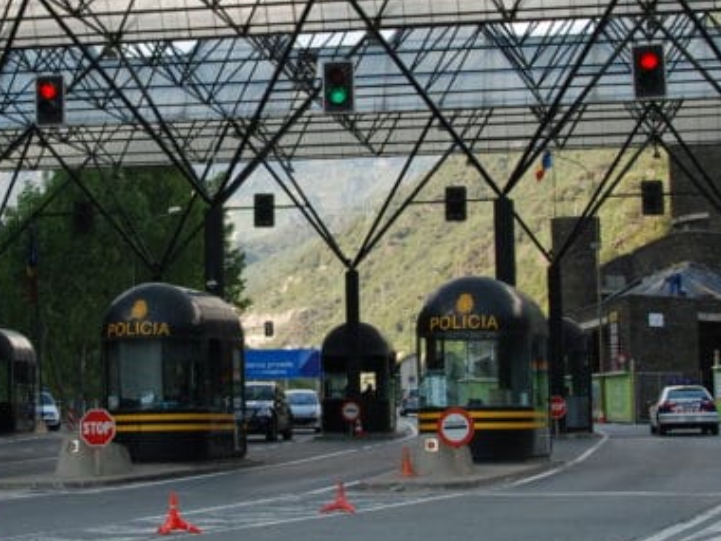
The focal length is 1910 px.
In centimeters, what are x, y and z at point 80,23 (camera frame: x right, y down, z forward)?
(-775, -684, 5238)

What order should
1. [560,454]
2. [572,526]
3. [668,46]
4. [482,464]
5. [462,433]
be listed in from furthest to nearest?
[668,46]
[560,454]
[482,464]
[462,433]
[572,526]

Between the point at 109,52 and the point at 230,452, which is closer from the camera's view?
the point at 230,452

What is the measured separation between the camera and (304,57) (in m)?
54.2

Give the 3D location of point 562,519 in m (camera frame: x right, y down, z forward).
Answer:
(2.27, 2.80, 21.99)

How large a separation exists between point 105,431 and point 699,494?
35.6ft

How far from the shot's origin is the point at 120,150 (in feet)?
233

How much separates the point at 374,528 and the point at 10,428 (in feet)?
146

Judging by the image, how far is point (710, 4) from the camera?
156 feet

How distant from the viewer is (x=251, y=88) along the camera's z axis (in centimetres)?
6270

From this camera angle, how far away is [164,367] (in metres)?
37.9

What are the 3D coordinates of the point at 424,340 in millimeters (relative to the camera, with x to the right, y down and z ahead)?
(1202, 1334, 36787)

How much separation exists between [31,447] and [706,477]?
100.0 ft

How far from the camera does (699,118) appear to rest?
2620 inches

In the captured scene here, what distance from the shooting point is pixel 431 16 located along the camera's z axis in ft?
164

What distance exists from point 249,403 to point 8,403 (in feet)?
26.8

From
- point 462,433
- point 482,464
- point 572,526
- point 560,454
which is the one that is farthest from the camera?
point 560,454

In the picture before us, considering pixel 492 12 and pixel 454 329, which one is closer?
pixel 454 329

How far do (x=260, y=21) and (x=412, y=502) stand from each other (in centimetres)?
2647

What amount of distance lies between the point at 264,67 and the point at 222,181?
23.5ft

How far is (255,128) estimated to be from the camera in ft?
165

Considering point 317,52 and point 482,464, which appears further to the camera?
point 317,52

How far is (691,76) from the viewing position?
60.7 metres
